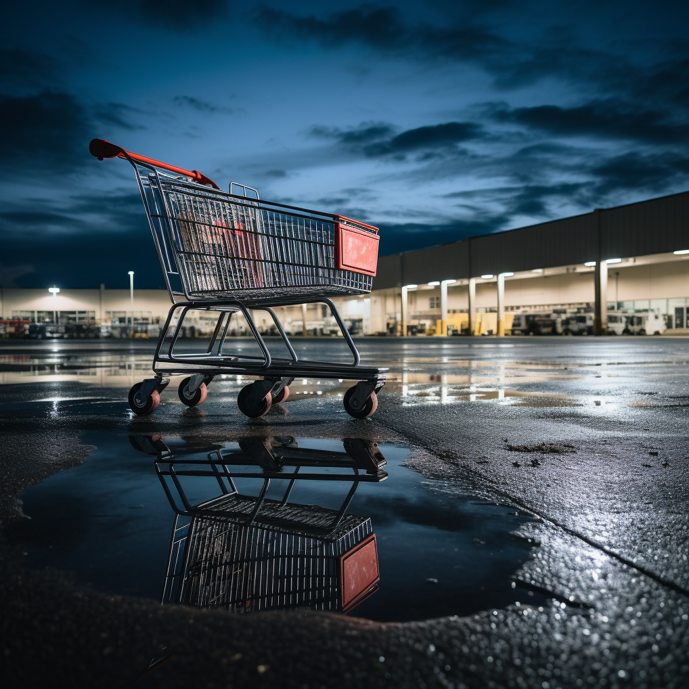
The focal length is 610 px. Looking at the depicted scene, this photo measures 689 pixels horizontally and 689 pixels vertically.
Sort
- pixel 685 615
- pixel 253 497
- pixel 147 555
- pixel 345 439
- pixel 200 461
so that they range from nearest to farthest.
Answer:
pixel 685 615 → pixel 147 555 → pixel 253 497 → pixel 200 461 → pixel 345 439

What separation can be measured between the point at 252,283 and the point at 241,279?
0.32ft

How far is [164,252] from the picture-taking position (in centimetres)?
475

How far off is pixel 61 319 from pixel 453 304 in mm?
43924

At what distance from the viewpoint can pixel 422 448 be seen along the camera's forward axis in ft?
10.9

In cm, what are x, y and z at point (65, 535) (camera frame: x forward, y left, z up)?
(185, 85, -58)

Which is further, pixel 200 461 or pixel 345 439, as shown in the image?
pixel 345 439

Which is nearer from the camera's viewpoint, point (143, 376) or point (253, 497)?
point (253, 497)

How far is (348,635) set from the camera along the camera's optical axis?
1.23 metres

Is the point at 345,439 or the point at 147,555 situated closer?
the point at 147,555

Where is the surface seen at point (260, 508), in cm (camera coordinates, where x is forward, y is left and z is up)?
(213, 30, -58)

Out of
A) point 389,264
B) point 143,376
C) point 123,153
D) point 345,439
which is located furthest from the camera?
point 389,264

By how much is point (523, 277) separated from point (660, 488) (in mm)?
48991

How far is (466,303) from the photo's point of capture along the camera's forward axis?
5478 centimetres

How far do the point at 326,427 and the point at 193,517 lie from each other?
2.09 metres

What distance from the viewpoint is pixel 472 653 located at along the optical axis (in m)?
1.15

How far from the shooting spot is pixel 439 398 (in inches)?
224

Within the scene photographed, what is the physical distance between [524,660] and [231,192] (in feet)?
14.5

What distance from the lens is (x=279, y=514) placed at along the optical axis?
2.07m

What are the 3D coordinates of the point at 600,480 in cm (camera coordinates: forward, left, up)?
(252, -106, -56)

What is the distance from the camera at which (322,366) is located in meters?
4.59

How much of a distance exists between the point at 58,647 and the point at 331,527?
90 centimetres

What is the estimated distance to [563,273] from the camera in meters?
45.9
